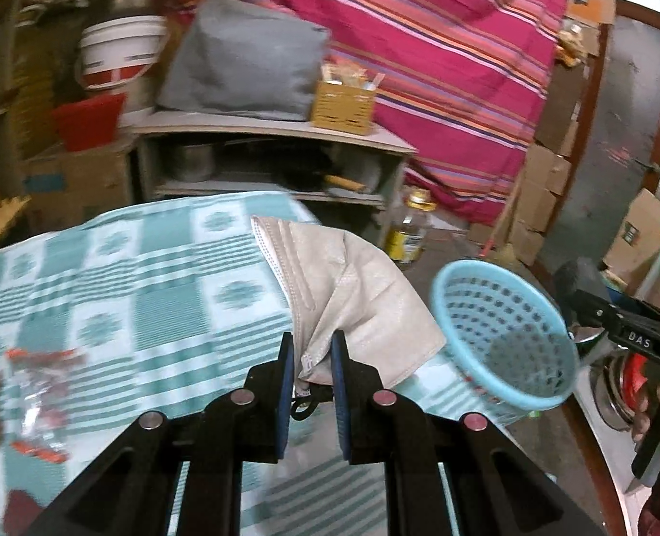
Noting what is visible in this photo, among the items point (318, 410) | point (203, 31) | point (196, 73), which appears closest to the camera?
point (318, 410)

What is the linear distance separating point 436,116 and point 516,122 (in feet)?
1.723

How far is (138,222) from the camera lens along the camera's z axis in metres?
0.362

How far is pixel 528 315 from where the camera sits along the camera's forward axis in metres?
0.408

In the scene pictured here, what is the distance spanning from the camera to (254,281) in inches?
12.94

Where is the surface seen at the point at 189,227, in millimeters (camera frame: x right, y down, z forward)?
(-197, -57, 385)

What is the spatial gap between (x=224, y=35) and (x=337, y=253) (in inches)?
31.12

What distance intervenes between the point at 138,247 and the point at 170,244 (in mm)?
45

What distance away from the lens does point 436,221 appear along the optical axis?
1.552 m

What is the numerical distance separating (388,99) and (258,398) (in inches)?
46.07

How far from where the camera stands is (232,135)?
0.810 metres

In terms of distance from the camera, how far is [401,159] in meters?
0.798

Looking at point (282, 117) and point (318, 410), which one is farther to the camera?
point (282, 117)

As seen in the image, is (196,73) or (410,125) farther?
(410,125)

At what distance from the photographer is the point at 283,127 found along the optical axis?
682mm

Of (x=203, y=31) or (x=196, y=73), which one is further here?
(x=196, y=73)

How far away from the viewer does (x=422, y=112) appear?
1.051 m

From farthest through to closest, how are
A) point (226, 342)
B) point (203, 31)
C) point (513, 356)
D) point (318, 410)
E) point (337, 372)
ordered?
point (203, 31) → point (513, 356) → point (226, 342) → point (318, 410) → point (337, 372)

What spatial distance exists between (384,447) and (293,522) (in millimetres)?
158

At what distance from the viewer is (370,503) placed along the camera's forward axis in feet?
0.544

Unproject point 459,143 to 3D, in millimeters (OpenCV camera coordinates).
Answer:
(597, -563, 1180)

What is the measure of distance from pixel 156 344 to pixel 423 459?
26.0cm

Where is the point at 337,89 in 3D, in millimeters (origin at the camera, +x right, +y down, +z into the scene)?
(25, -467, 678)
